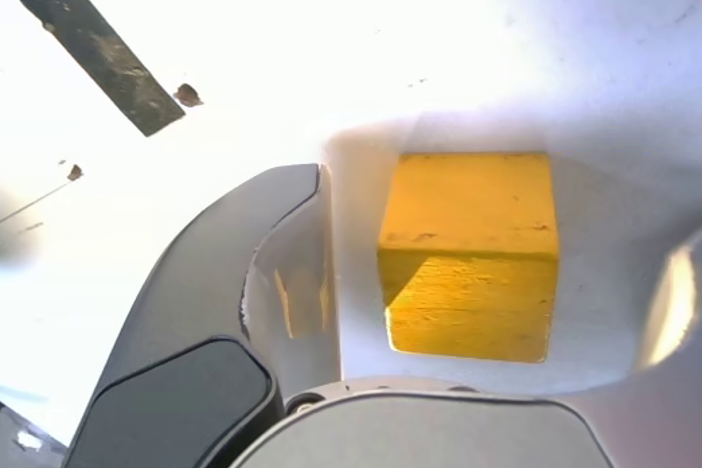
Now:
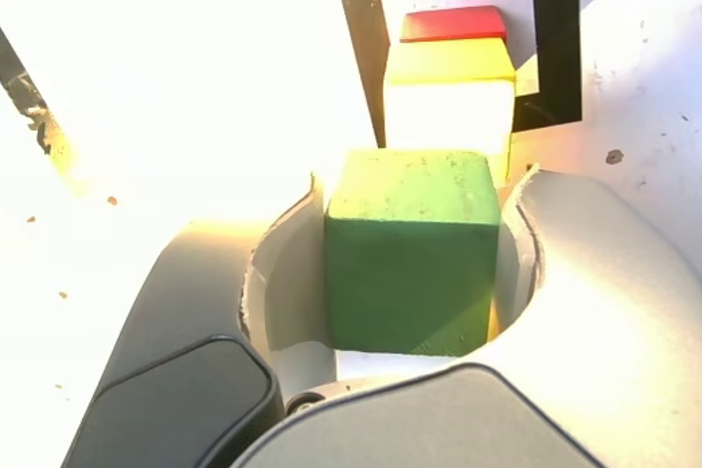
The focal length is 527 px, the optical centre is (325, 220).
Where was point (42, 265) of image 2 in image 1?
[124, 249]
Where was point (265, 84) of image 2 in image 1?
out of view
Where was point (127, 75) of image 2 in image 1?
out of view
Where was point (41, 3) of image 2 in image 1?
out of view
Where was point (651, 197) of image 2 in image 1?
out of view
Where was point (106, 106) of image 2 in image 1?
out of view
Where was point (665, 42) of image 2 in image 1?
out of view
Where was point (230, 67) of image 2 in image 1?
out of view
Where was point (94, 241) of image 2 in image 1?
[188, 186]
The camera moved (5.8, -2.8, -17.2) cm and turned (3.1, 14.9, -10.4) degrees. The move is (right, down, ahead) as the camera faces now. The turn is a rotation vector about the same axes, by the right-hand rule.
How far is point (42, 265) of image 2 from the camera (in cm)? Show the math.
Match in image 1: (124, 249)
Lens distortion: small
With the camera's turn undone = (124, 249) rotated by (-3.1, -14.9, 10.4) degrees = (-60, 228)
Parallax in x = -60 − 42 = -102 px
Pixels from centre = -60 − 325 = -385 px
Depth = (focal length × move right − pixels from centre × move ahead) ÷ parallax = (527 × 5.8 − (-385) × (-17.2)) ÷ (-102) = (3056.6 − 6622) ÷ (-102) = -3565.4 ÷ (-102) = 35.0 cm
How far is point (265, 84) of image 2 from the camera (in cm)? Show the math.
Match in image 1: out of view, so can't triangulate
Estimated depth ≈ 25.9 cm
